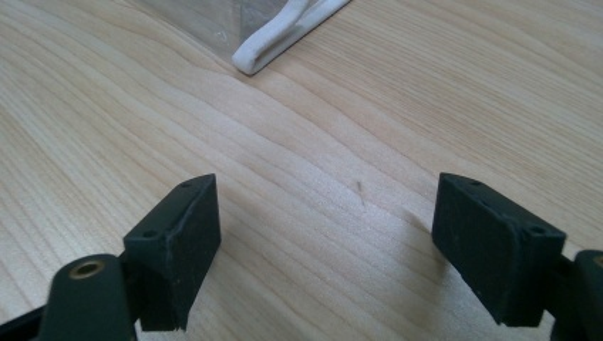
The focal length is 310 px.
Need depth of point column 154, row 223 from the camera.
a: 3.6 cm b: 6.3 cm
b
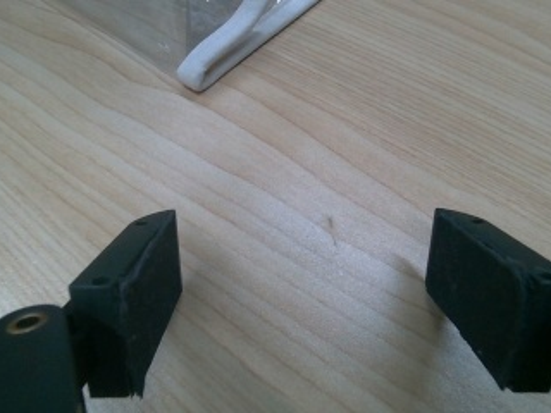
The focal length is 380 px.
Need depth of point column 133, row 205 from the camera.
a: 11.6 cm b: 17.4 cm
a
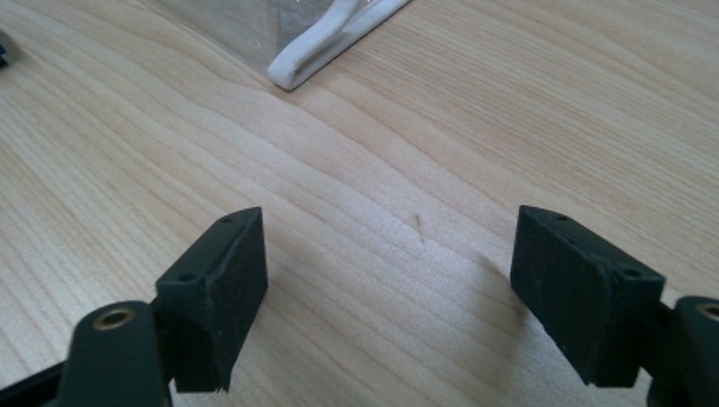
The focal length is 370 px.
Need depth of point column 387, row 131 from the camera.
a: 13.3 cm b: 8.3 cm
a
